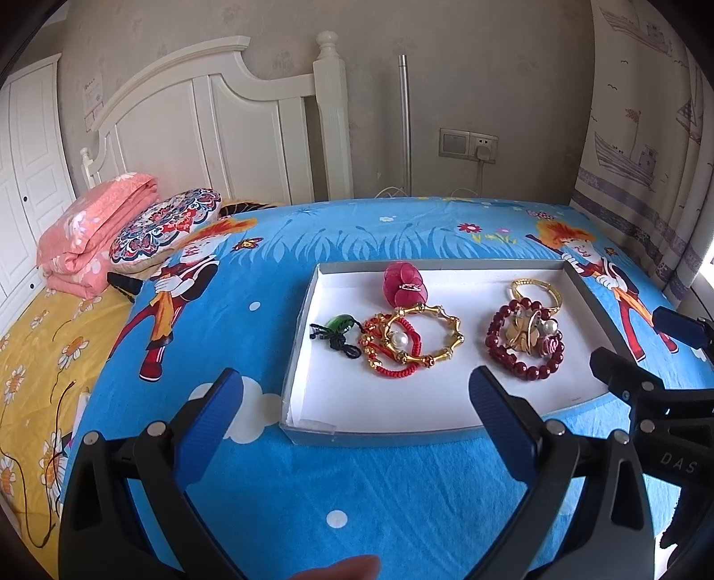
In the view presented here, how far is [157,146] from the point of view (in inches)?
30.35

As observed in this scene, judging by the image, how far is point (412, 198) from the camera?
1.551 feet

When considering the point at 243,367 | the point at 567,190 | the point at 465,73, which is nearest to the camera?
the point at 243,367

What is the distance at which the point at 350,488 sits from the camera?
0.142 metres

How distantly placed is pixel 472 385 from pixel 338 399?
11.6 centimetres

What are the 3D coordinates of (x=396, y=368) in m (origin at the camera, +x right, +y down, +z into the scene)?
(0.032, 0.058, 0.209)

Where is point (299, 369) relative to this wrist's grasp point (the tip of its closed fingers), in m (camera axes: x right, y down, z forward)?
(-0.041, 0.020, 0.061)

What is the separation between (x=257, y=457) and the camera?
0.520 ft

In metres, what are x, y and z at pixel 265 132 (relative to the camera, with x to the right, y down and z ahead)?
(-0.280, -0.499, 0.715)

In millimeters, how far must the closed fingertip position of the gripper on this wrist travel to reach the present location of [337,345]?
97

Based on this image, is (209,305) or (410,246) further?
(410,246)

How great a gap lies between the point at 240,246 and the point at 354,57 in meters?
0.651

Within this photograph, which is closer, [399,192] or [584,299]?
[584,299]

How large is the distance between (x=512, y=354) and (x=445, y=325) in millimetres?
68

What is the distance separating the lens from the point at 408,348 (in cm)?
22.3

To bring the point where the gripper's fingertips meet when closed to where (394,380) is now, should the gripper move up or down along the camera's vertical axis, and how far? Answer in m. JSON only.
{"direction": "down", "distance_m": 0.031}

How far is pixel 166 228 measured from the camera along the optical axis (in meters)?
0.536

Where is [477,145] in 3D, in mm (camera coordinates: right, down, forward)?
(357, -437, 668)

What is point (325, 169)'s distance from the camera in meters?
0.753

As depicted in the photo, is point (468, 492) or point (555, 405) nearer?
point (468, 492)

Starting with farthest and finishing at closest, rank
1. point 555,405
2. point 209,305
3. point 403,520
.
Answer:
point 209,305 > point 555,405 > point 403,520

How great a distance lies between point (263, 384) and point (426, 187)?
76.5 centimetres

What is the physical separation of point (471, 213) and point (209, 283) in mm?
419

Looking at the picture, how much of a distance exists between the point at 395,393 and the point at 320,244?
238 mm

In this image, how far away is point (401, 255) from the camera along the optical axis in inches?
13.29

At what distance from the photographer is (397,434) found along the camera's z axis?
14.2 centimetres

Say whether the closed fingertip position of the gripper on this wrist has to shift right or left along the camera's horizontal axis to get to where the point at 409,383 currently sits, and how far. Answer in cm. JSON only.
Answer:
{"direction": "right", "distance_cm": 4.1}
